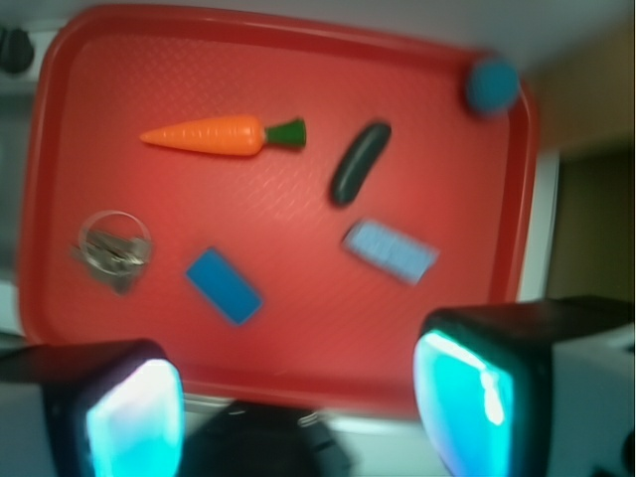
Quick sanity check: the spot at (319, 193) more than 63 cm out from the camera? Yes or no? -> No.
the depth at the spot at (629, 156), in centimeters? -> 21 cm.
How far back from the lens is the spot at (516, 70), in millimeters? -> I'd estimate 236 mm.
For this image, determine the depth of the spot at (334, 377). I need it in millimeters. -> 275 mm or so.
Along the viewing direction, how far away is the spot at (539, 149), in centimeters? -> Roughly 26 cm from the viewpoint.
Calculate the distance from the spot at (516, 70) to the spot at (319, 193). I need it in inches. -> Roughly 7 in in a straight line.
